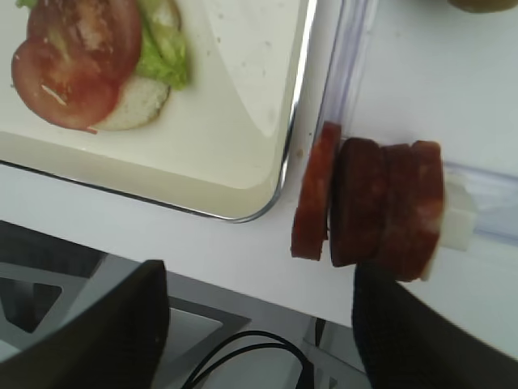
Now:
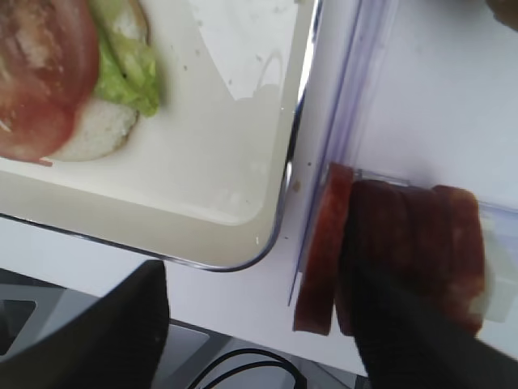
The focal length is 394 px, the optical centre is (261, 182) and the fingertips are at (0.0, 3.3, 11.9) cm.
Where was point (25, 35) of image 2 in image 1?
[84, 24]
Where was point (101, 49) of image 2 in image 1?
[143, 34]
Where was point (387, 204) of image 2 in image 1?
[369, 150]
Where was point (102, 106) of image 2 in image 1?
[141, 82]
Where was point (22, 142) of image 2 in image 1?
[74, 113]
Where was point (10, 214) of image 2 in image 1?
[60, 176]
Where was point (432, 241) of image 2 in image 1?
[402, 176]
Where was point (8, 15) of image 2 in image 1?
[72, 9]
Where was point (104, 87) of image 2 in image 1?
[144, 63]
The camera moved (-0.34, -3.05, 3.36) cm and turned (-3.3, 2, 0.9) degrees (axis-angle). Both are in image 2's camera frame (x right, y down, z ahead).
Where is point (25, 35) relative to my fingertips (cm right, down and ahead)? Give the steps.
In image 1: (84, 24)
Lens distortion: small
Without the rotation = (84, 24) rotated by (3.3, -2, -0.9) degrees = (60, -3)
Disparity in y = -3 - 35 = -38 px
Pixels from centre = -3 - 182 = -185 px
Depth = (focal length · move down - pixels from centre · move ahead) / disparity = (394 · (-3.05) - (-185) · 3.36) / (-38) = (-1201.7 - (-621.6)) / (-38) = -580.1 / (-38) = 15.3 cm
Right of the camera = (x - centre x) · depth / focal length = (25 - 261) · 15.3 / 394 = -9.2 cm
Down from the camera = (y - centre y) · depth / focal length = (35 - 182) · 15.3 / 394 = -5.7 cm
From the fingertips = (right, down, depth) - fingertips = (-9.2, -5.7, 15.3) - (0.0, 3.3, 11.9) = (-9.2, -9.0, 3.4) cm
If I closed now, would that point be between the fingertips? no
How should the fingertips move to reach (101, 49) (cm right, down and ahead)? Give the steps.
In image 1: (143, 34)
Lens distortion: small
Without the rotation = (143, 34) rotated by (3.3, -2, -0.9) degrees = (122, 8)
Disparity in y = 8 - 49 = -41 px
Pixels from centre = 8 - 182 = -174 px
Depth = (focal length · move down - pixels from centre · move ahead) / disparity = (394 · (-3.05) - (-174) · 3.36) / (-41) = (-1201.7 - (-584.64)) / (-41) = -617.06 / (-41) = 15.1 cm
Right of the camera = (x - centre x) · depth / focal length = (101 - 261) · 15.1 / 394 = -6.1 cm
Down from the camera = (y - centre y) · depth / focal length = (49 - 182) · 15.1 / 394 = -5.1 cm
From the fingertips = (right, down, depth) - fingertips = (-6.1, -5.1, 15.1) - (0.0, 3.3, 11.9) = (-6.1, -8.4, 3.2) cm
If I closed now, would that point be between the fingertips? no
